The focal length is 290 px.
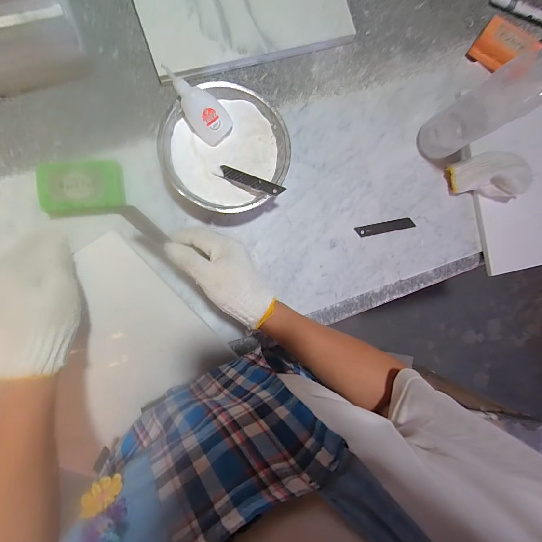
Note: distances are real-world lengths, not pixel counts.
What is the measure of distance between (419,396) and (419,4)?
0.606 meters

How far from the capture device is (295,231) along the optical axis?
436 millimetres

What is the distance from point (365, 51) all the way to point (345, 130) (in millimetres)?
145

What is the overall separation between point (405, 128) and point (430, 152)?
0.055 metres

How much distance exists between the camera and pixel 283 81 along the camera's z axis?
0.446 meters

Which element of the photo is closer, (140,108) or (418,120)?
(140,108)

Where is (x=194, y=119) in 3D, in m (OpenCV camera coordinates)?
(-0.096, -0.191, 0.366)

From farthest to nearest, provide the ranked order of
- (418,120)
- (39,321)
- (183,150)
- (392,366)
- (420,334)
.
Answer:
(420,334)
(418,120)
(183,150)
(392,366)
(39,321)

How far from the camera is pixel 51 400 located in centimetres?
26.7

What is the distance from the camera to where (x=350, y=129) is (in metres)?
0.449

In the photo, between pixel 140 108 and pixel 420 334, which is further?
pixel 420 334

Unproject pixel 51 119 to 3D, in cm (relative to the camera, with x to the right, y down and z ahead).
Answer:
(-30.1, -20.8, 39.7)

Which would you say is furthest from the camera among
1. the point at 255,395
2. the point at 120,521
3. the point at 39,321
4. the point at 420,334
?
the point at 420,334

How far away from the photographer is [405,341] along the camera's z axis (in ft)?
4.389

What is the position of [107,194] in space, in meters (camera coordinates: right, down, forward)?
(-0.210, -0.098, 0.374)

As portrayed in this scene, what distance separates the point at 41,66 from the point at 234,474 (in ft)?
1.657

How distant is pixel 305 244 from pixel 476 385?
1435mm

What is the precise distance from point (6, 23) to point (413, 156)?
539 millimetres

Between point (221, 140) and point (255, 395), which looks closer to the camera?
point (255, 395)

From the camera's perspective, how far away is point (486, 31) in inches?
18.68

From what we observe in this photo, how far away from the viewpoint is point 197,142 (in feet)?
1.263

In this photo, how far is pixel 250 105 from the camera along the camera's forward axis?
0.394 m

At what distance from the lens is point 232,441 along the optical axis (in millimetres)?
189
